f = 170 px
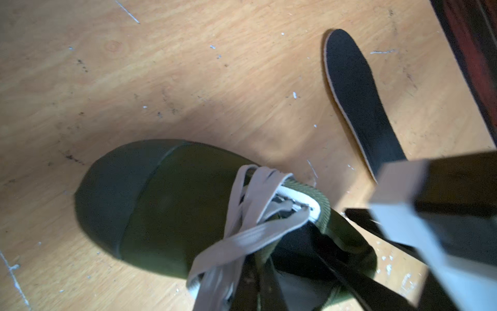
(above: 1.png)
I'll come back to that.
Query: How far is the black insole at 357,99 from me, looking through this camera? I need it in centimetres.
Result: around 24.7 cm
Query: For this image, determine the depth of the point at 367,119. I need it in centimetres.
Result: around 25.2 cm
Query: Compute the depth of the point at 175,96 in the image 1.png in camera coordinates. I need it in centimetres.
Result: around 17.4 cm
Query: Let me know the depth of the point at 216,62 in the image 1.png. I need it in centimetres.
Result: around 19.0 cm
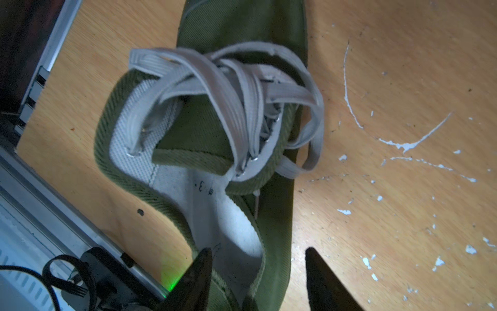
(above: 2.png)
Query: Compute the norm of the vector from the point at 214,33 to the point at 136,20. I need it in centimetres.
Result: around 10.6 cm
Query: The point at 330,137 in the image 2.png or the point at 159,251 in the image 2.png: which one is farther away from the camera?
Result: the point at 159,251 in the image 2.png
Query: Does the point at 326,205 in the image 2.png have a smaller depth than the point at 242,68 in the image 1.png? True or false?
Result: true
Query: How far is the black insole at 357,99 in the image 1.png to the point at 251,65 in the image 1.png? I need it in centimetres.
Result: around 15.8 cm
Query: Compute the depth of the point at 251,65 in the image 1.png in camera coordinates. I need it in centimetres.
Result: around 20.3 cm
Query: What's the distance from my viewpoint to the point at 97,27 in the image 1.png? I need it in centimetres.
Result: around 15.6 cm
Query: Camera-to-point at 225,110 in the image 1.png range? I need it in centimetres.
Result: around 18.9 cm
